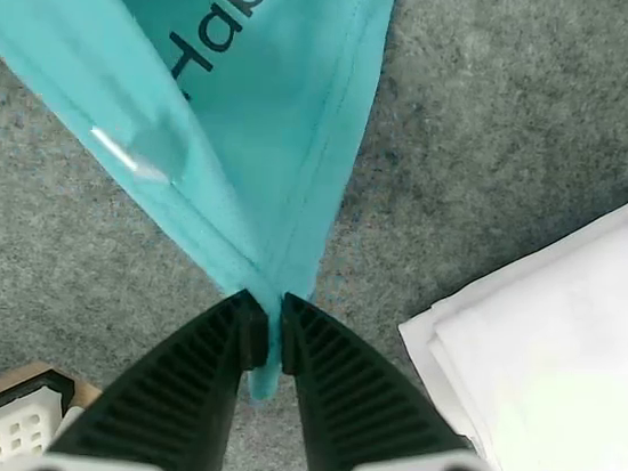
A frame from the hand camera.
Input: Less than 20 in from the camera: is that where the teal shirt at (x=240, y=97) is?
A: No B: Yes
Output: B: Yes
Input: depth from camera for the spot at (x=22, y=351)
A: 2.1 in B: 9.9 in C: 4.6 in D: 21.1 in
Output: B: 9.9 in
Input: Distance from the spot at (x=22, y=351) to the teal shirt at (x=240, y=97)?
A: 6.5 in B: 12.5 in
Output: A: 6.5 in
Input: Does the spot at (x=353, y=299) appear closer to the camera than the spot at (x=242, y=251) in this picture?
A: Yes B: No
Output: B: No
